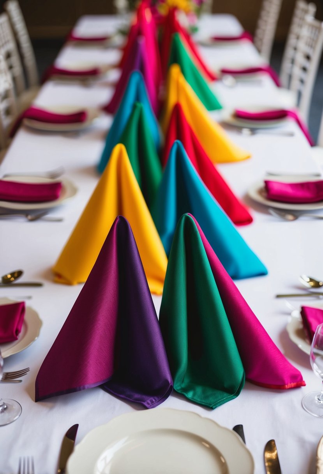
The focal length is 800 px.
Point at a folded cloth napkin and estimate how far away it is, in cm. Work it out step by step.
Pixel: (197, 325)
Endpoints: (180, 218), (213, 407)
Apparent size = sqrt((213 - 180)**2 + (407 - 218)**2) = 192 px
True size ~ 28.3 cm
Distance = focal length * true size / apparent size = 800 * 28.3 / 192 = 117.9 cm
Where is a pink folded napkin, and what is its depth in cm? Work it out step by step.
Pixel: (276, 117)
Endpoints: (235, 109), (307, 127)
Apparent size = sqrt((307 - 235)**2 + (127 - 109)**2) = 74 px
True size ~ 19.8 cm
Distance = focal length * true size / apparent size = 800 * 19.8 / 74 = 214.1 cm
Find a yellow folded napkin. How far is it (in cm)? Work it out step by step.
Pixel: (101, 220)
Endpoints: (83, 281), (124, 146)
Apparent size = sqrt((124 - 83)**2 + (281 - 146)**2) = 141 px
True size ~ 25.0 cm
Distance = focal length * true size / apparent size = 800 * 25.0 / 141 = 141.8 cm
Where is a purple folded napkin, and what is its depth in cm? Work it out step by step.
Pixel: (111, 332)
Endpoints: (102, 388), (126, 220)
Apparent size = sqrt((126 - 102)**2 + (388 - 220)**2) = 170 px
True size ~ 24.8 cm
Distance = focal length * true size / apparent size = 800 * 24.8 / 170 = 116.7 cm
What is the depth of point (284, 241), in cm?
153.3
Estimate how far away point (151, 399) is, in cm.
115.7
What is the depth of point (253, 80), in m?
2.661
